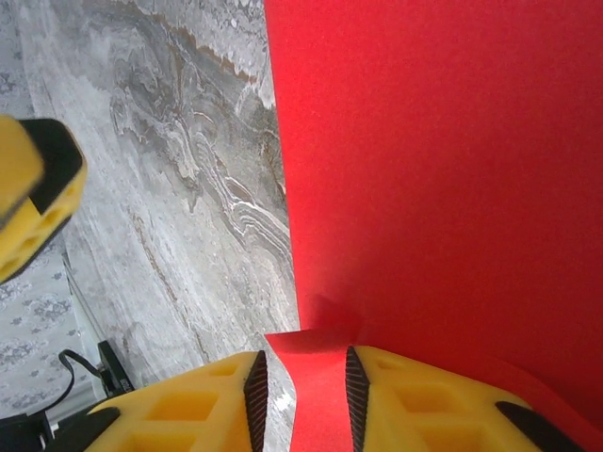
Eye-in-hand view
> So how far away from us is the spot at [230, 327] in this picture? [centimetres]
roughly 15.5 cm
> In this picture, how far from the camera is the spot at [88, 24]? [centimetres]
roughly 19.9 cm
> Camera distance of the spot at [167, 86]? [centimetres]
roughly 14.4 cm
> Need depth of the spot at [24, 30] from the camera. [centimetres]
roughly 34.8 cm
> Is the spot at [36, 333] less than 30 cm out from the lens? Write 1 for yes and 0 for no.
0
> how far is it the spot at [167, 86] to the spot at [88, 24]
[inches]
roughly 4.0 in
